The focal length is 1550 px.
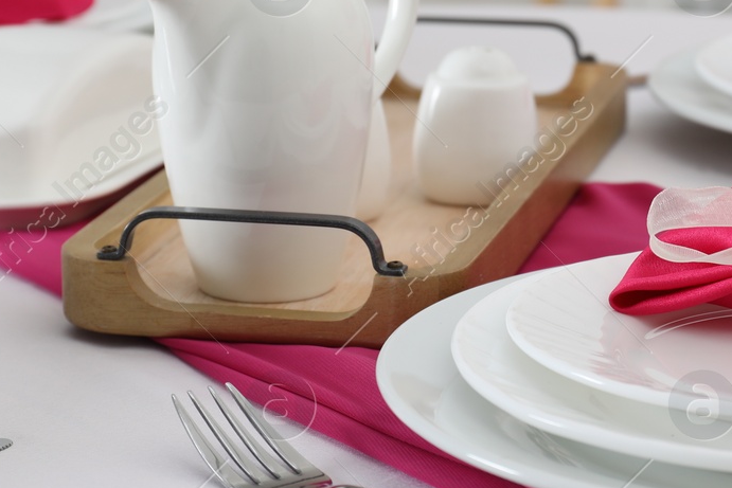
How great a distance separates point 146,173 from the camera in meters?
0.96

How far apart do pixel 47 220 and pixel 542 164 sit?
291 mm

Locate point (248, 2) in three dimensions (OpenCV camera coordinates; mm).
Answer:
(-54, -111, 717)

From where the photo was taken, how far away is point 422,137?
0.91 meters

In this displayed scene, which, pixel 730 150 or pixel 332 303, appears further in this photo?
pixel 730 150

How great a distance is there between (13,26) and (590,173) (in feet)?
1.28

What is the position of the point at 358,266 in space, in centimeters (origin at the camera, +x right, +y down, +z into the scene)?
(0, 1, 82)

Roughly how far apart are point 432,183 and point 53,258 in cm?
22

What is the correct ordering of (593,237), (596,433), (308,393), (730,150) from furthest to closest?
(730,150) → (593,237) → (308,393) → (596,433)

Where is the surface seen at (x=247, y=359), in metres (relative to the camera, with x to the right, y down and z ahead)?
(-0.05, 0.05, 0.70)

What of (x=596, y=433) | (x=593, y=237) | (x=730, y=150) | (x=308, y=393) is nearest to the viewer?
(x=596, y=433)

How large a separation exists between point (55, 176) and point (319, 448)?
36 centimetres

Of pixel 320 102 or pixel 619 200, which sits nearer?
pixel 320 102

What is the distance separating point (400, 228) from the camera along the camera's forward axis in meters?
0.89

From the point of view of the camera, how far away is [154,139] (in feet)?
3.28

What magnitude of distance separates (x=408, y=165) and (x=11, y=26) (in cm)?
28

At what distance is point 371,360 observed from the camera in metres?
0.68

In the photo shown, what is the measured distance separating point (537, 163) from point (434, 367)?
0.98 feet

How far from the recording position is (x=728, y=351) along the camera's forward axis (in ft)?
1.97

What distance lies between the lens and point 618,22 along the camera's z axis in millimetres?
1365

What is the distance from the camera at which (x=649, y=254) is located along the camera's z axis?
631mm

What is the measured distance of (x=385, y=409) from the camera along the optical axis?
2.06ft

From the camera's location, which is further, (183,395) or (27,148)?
(27,148)
